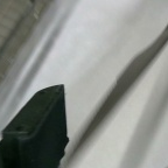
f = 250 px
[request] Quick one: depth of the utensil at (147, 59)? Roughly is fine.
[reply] 23 centimetres
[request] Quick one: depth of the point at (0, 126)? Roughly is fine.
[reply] 23 centimetres
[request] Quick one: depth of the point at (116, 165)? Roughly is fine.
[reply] 21 centimetres
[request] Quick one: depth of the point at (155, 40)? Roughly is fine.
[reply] 24 centimetres
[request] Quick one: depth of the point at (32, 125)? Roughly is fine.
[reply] 7 centimetres
